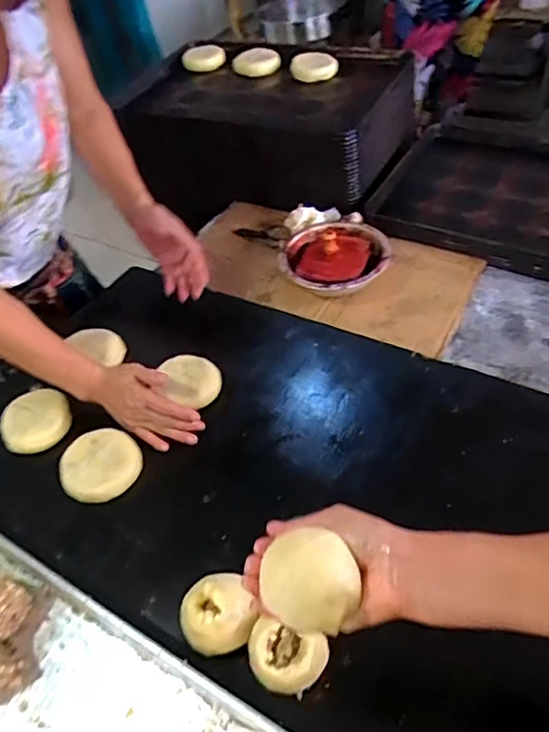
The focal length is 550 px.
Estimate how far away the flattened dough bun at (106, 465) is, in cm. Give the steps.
Opposite edges: (58, 465), (143, 465)
Actual size ≈ 11.2 cm
Size in pixels = 143 - 58 = 85 px
Distance = focal length * actual size / size in pixels = 550 * 11.2 / 85 = 72.5 cm
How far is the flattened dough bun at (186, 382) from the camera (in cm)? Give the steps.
Opposite edges: (157, 371), (220, 371)
Actual size ≈ 9.2 cm
Size in pixels = 220 - 157 = 63 px
Distance = focal length * actual size / size in pixels = 550 * 9.2 / 63 = 80.3 cm
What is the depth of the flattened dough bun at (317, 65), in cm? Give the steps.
Opposite edges: (289, 70), (338, 63)
Actual size ≈ 10.8 cm
Size in pixels = sqrt((338 - 289)^2 + (70 - 63)^2) = 49 px
Distance = focal length * actual size / size in pixels = 550 * 10.8 / 49 = 121.2 cm
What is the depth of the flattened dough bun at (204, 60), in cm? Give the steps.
Opposite edges: (181, 61), (226, 55)
Actual size ≈ 11.1 cm
Size in pixels = sqrt((226 - 181)^2 + (61 - 55)^2) = 45 px
Distance = focal length * actual size / size in pixels = 550 * 11.1 / 45 = 135.7 cm
